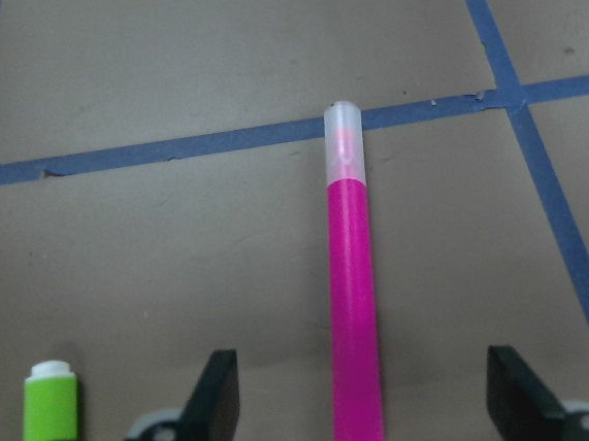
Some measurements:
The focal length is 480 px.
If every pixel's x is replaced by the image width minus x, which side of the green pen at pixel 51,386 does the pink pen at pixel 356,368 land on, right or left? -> left
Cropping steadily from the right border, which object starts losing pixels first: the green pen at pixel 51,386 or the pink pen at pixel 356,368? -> the pink pen
